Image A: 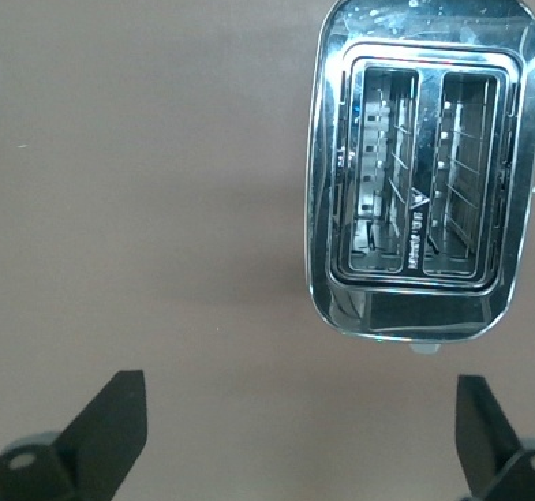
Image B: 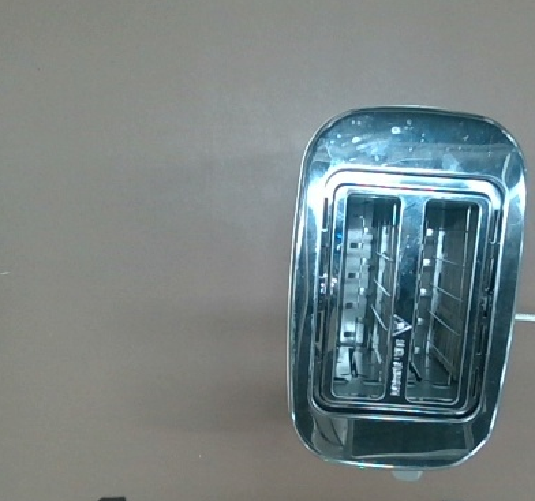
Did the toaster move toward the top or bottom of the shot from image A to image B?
bottom
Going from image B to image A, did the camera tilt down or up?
down
